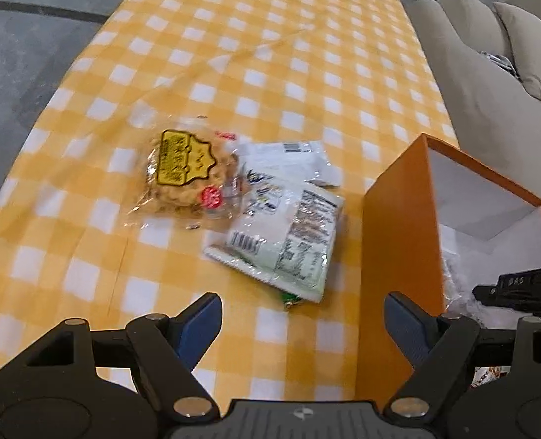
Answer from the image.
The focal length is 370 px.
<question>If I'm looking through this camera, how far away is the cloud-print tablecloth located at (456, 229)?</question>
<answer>not visible</answer>
<question>Locate a checked tablecloth with one point.</question>
<answer>(251, 28)</answer>
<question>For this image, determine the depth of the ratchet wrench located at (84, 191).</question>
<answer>not in frame</answer>
<question>Of the snack packets located at (247, 197) and point (71, 42), which has the smaller depth?</question>
<answer>the snack packets located at (247, 197)</answer>
